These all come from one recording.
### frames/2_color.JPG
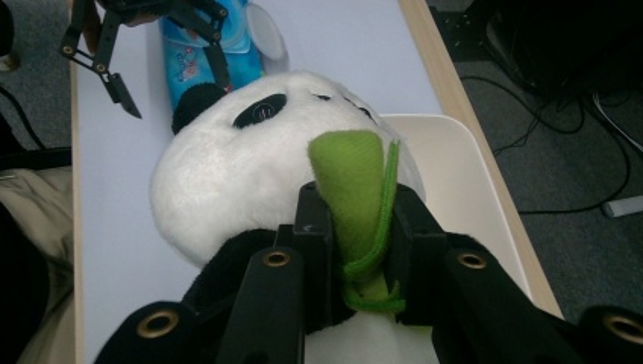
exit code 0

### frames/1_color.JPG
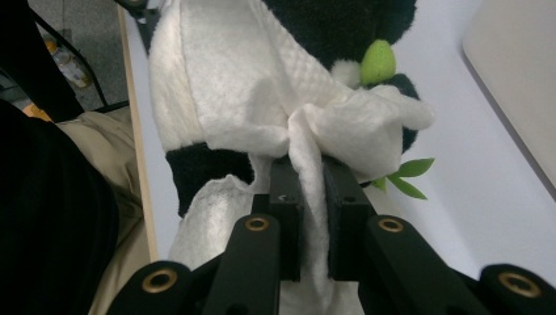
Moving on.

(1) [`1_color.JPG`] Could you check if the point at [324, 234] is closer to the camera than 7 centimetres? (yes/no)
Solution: no
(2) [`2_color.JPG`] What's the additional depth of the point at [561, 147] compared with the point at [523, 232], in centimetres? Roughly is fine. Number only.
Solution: 99
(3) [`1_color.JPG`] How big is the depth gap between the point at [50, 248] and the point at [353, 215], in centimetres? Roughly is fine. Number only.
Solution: 20
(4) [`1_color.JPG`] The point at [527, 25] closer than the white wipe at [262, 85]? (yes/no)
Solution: no
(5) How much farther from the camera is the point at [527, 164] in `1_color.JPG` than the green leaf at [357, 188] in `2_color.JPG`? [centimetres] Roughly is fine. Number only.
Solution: 15
